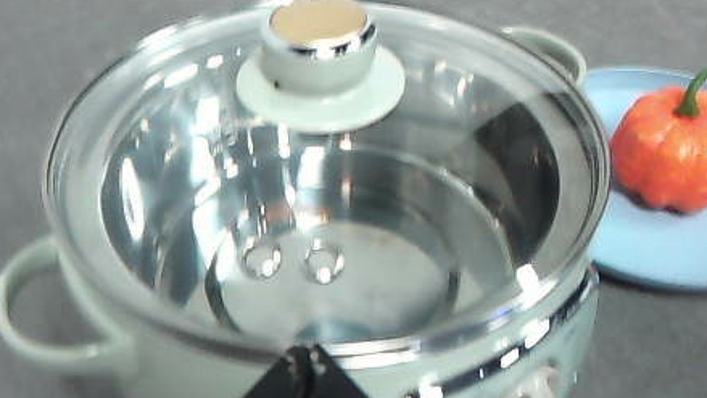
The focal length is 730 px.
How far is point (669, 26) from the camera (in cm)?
59.4
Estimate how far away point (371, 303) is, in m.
0.377
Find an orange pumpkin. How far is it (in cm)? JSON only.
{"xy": [685, 140], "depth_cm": 42.5}
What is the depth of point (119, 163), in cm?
34.6
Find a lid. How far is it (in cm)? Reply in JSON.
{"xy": [359, 179], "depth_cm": 39.5}
